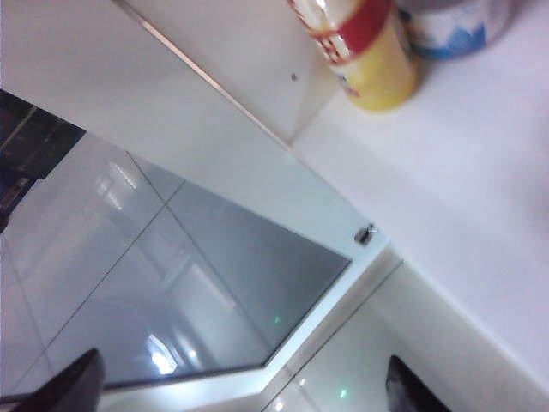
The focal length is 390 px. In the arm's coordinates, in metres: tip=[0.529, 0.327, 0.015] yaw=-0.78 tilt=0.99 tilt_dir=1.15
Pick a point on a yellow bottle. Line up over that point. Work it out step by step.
Yellow bottle: pixel (357, 33)
Spot straight below the gripper: (470, 354)
Gap right in the image ≈ -0.001 m
Gap up in the image ≈ 0.202 m
Image right, in the arm's axes = (cos(yaw), sin(yaw)) = (cos(-0.78), sin(-0.78)) = (0.711, -0.703)
Image up, in the arm's axes = (-sin(yaw), cos(yaw)) = (0.703, 0.711)
Move = gap right × image right + gap up × image up = -0.001 × (0.711, -0.703) + 0.202 × (0.703, 0.711) = (0.141, 0.144) m
Target = tip + move = (0.529, 0.327) + (0.141, 0.144) = (0.670, 0.471) m
Distance to move = √(0.141² + 0.144²) = 0.202 m
Lined up before the move (within 0.02 m)? 0.202 ≥ 0.02, so no
